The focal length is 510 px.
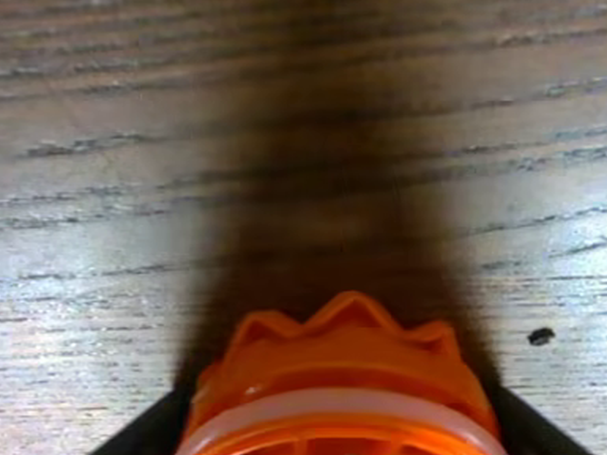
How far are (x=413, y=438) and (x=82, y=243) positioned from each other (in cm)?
5.6

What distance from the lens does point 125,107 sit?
2.70 inches

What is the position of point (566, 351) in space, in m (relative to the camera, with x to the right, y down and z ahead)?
(0.046, 0.022, 0.086)

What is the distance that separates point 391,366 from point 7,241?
0.200 ft

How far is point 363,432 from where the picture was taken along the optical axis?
0.214 ft

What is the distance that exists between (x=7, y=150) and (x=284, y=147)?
38 mm

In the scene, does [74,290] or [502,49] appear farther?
[74,290]

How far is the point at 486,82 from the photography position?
63 millimetres

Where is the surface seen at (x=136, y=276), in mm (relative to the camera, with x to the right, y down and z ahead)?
(-26, 8, 83)

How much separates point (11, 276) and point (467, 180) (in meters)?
0.073

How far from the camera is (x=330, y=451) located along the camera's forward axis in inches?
2.79

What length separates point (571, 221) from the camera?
7.2 cm

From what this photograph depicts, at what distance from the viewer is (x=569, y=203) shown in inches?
2.79

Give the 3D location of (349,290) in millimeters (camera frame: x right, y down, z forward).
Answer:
(7, 10, 82)

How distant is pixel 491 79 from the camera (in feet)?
0.206

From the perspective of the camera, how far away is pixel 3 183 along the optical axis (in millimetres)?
76

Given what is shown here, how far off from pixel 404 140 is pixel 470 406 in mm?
39

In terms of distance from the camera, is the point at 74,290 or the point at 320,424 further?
the point at 74,290

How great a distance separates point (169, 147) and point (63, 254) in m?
0.027

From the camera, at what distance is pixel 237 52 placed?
0.063 m

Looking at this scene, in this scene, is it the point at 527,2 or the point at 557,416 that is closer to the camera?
the point at 527,2
